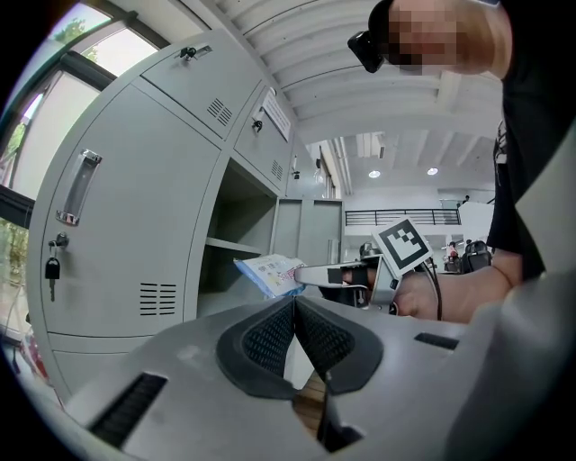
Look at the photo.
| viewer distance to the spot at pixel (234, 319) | 6.3 cm. |
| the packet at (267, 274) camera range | 18.4 cm. |
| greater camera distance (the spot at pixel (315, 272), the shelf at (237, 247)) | The shelf at (237, 247). |
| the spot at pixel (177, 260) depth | 20.9 cm. |
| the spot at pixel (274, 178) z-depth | 50.2 cm. |
